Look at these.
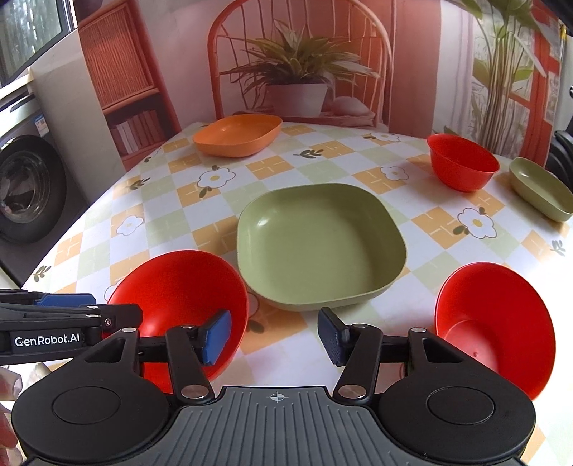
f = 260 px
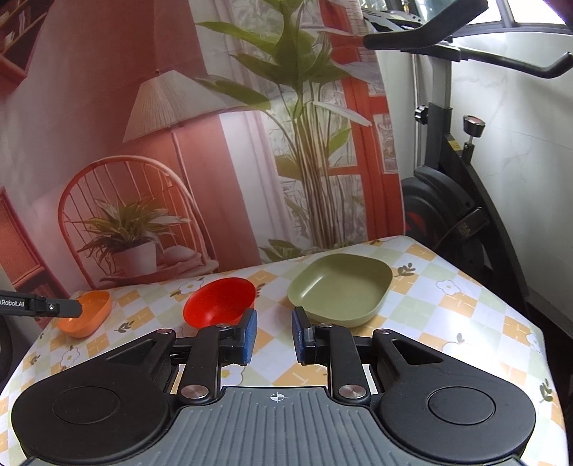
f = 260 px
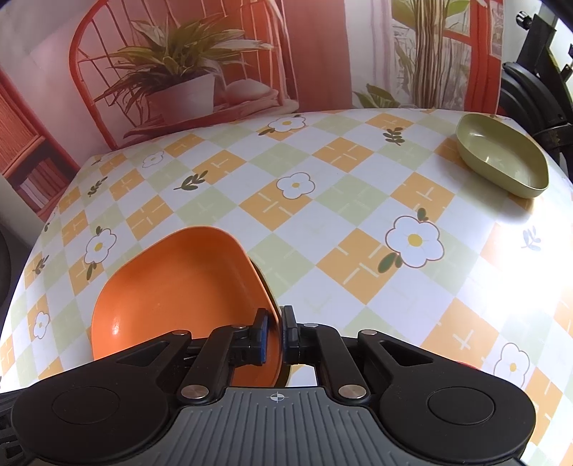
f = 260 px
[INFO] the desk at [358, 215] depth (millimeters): 252
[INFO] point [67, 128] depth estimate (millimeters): 415
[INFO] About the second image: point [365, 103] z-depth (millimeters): 529
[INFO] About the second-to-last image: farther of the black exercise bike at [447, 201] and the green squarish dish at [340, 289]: black exercise bike
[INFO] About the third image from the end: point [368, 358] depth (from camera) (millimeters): 70
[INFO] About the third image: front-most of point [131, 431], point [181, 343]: point [131, 431]
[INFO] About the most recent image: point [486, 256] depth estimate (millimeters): 197
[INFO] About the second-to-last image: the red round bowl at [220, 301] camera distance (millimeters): 437
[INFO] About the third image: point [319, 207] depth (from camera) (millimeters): 267
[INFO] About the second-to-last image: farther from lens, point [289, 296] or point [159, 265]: point [159, 265]
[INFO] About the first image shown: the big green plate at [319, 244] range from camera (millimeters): 267
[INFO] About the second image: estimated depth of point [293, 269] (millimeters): 513
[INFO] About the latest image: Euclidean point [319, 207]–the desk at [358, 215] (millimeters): 41
